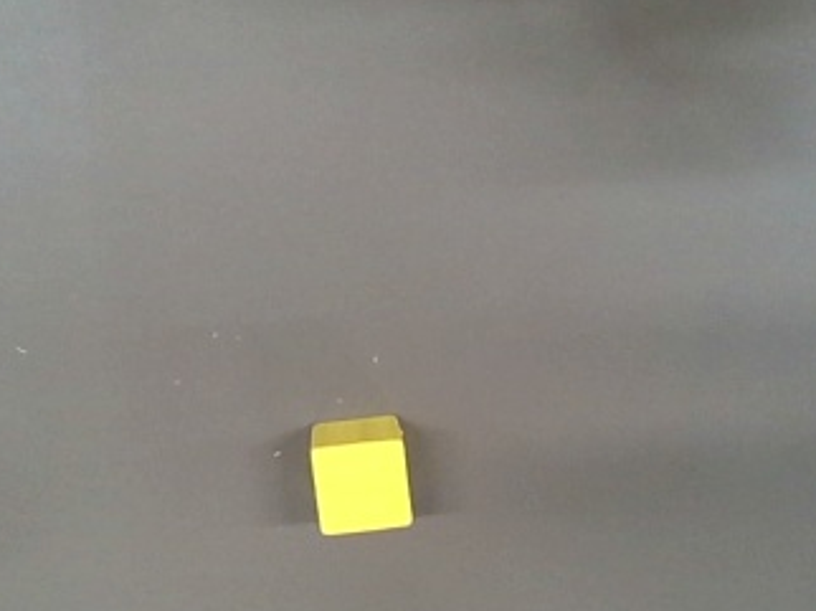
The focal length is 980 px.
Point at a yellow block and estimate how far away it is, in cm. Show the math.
Position in the image: (361, 462)
Edges: (353, 421), (367, 529)
Apparent size = √((367 - 353)² + (529 - 421)²) = 109 px
Real size ≈ 5.8 cm
Distance from the camera = focal length · real size / apparent size = 980 · 5.8 / 109 = 52.1 cm
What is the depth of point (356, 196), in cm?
54.1
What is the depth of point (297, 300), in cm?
55.2
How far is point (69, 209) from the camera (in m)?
0.543
